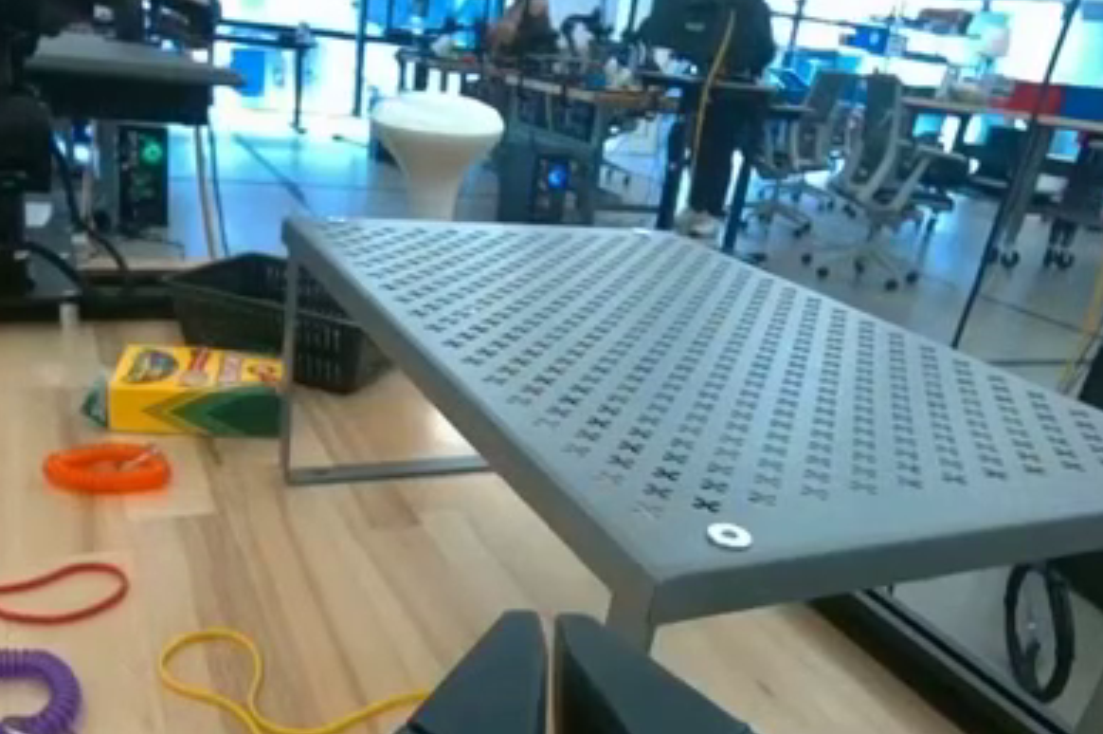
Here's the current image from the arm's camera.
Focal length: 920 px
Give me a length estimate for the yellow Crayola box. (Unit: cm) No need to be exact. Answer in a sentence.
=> End to end, the yellow Crayola box spans about 9 centimeters.
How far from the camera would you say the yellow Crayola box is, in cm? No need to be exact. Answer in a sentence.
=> From where the picture was taken, the yellow Crayola box is about 52 centimeters away.
